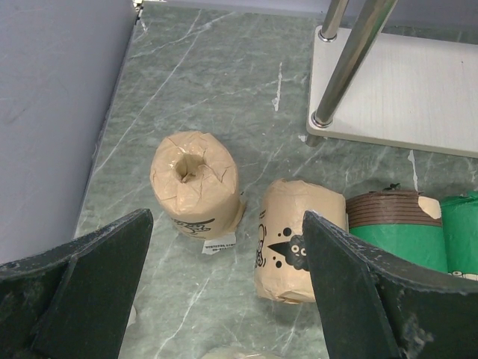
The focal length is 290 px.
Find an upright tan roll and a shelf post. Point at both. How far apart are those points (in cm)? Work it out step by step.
Upright tan roll: at (195, 183), depth ≈ 32.5 cm
Shelf post: at (352, 60), depth ≈ 29.9 cm
Offset in the image plane ≈ 20.7 cm
Depth offset = 32.5 - 29.9 = 2.6 cm
Total distance = √(offset in the image plane² + depth offset²) = √(20.7² + 2.6²) = 20.9 cm
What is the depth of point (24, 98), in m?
0.34
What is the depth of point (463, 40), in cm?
55.5
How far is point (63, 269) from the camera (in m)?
0.08
